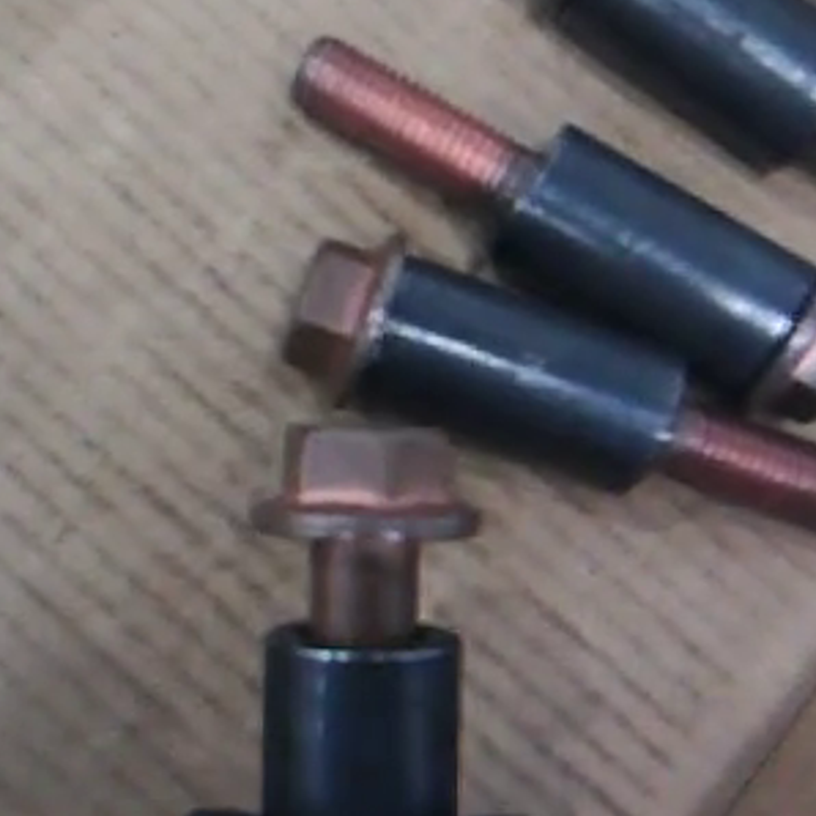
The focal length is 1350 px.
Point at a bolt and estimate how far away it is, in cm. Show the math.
Pixel: (368, 491)
Opposite edges: (365, 428), (365, 644)
Apparent span = 644 - 428 = 216 px
Real span ≈ 1.8 cm
Depth = focal length · real span / apparent span = 1350 · 1.8 / 216 = 11.2 cm
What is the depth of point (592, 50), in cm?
16.9
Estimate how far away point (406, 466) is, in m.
0.111
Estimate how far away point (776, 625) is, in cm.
16.1
